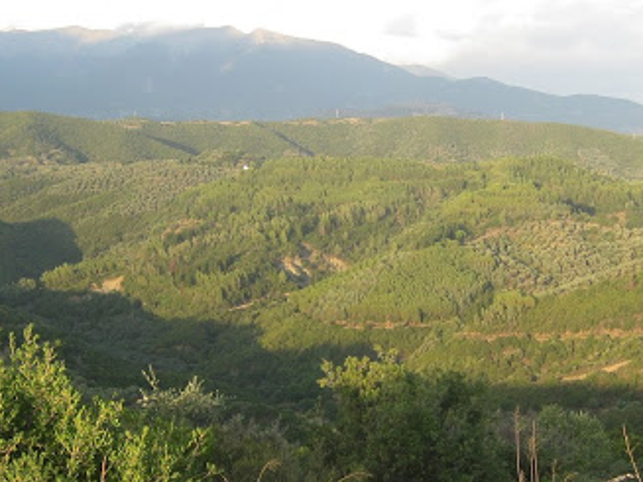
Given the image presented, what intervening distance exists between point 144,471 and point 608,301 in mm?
70668

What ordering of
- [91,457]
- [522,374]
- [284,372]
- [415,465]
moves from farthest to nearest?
[284,372], [522,374], [415,465], [91,457]

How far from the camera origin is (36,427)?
17.6 ft

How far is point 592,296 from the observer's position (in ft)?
236

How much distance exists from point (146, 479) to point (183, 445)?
88 centimetres

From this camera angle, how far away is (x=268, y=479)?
27.3ft

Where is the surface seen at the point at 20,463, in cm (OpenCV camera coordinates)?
(-196, 146, 469)

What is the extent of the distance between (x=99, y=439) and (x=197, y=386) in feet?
35.5

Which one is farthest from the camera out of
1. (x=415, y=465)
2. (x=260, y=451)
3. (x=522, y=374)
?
(x=522, y=374)

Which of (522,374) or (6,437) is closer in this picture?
(6,437)

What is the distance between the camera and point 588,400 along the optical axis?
4962 centimetres

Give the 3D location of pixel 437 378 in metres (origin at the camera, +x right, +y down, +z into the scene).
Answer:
(2.41, 2.88, 14.89)

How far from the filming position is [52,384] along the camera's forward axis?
5.66 metres

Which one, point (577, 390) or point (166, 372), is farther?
point (166, 372)

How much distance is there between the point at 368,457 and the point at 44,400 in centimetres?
734

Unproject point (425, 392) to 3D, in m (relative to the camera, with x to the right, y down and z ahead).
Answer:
(2.03, 2.97, 13.95)

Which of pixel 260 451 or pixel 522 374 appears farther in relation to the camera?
pixel 522 374

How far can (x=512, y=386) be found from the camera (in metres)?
58.0

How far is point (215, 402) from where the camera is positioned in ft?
56.0

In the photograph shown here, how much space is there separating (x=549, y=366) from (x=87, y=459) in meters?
63.1

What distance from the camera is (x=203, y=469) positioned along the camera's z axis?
276 inches

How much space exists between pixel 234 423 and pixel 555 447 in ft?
34.6

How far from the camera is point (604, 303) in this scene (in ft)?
227
